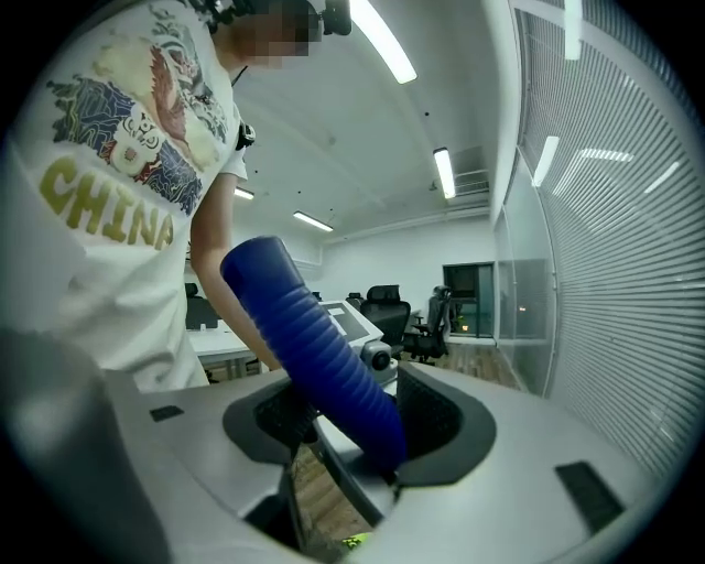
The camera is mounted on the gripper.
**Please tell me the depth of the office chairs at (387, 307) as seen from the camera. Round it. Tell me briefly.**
In this image, the depth of the office chairs at (387, 307) is roughly 1.6 m.

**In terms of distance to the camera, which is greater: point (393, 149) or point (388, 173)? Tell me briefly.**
Of point (393, 149) and point (388, 173), the one farther from the camera is point (388, 173).

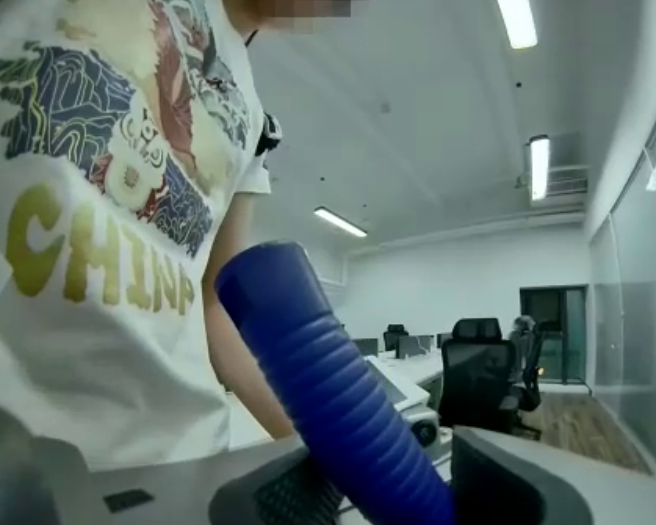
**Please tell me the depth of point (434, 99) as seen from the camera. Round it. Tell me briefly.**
In this image, the depth of point (434, 99) is roughly 2.5 m.

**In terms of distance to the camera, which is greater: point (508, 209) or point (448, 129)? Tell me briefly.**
Of point (508, 209) and point (448, 129), the one farther from the camera is point (508, 209).

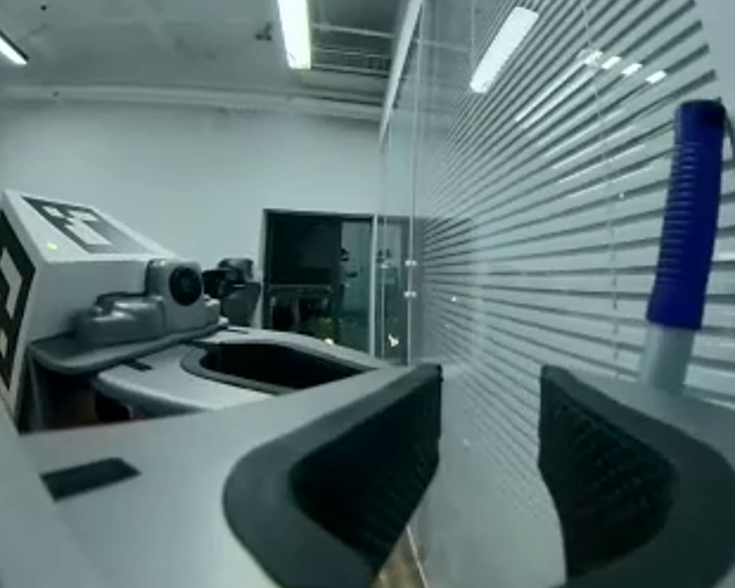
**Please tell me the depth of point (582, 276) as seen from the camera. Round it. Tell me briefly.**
In this image, the depth of point (582, 276) is roughly 0.3 m.

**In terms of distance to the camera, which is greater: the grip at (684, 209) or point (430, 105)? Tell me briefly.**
Of the grip at (684, 209) and point (430, 105), the one farther from the camera is point (430, 105).

